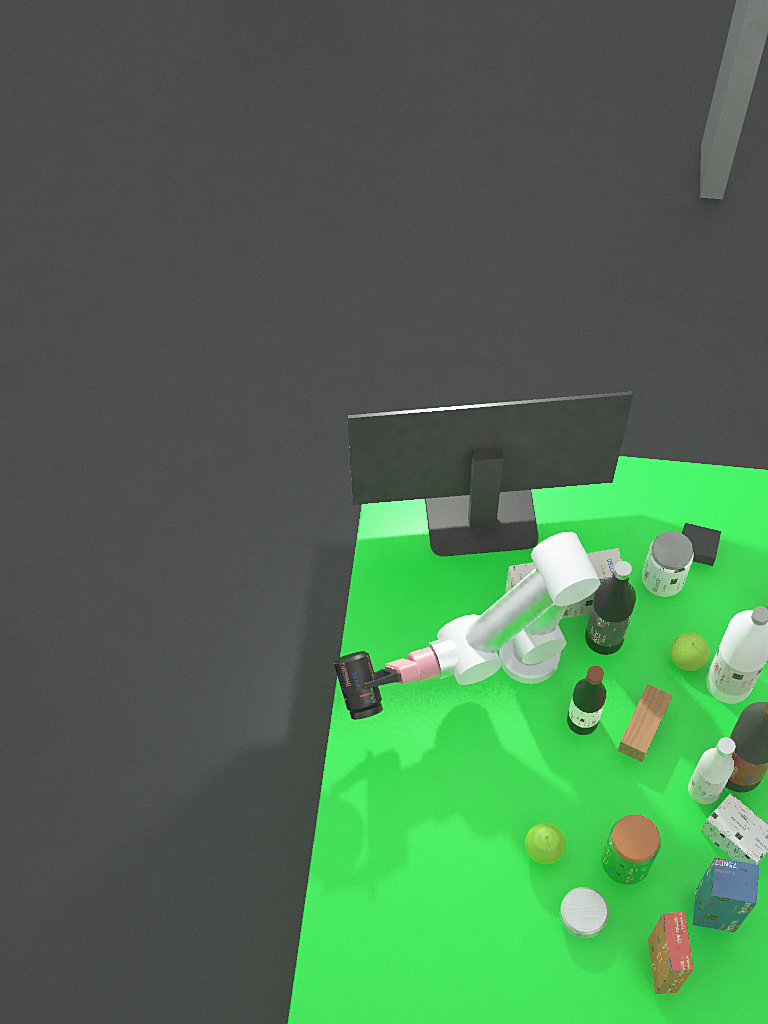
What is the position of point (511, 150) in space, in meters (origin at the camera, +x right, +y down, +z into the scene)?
(0.364, -1.032, 4.459)

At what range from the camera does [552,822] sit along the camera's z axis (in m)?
2.881

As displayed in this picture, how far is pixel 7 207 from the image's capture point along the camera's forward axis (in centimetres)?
438.1

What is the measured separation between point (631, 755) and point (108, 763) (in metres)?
1.288

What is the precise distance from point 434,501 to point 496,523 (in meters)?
0.138

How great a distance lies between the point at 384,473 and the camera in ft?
9.819

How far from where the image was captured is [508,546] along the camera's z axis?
3.145m

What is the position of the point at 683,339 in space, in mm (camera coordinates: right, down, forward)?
(794, -457, 4139)

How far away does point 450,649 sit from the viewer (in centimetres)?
285.0

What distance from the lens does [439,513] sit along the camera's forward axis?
318.3 centimetres

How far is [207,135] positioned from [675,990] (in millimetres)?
2810

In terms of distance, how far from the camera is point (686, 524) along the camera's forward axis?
313.6 cm

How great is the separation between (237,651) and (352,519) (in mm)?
447

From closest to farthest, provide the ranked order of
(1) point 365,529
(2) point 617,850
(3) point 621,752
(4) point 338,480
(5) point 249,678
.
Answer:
1. (2) point 617,850
2. (3) point 621,752
3. (1) point 365,529
4. (5) point 249,678
5. (4) point 338,480

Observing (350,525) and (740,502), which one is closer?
(740,502)

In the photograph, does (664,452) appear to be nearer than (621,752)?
No

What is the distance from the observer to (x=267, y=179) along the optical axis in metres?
4.418
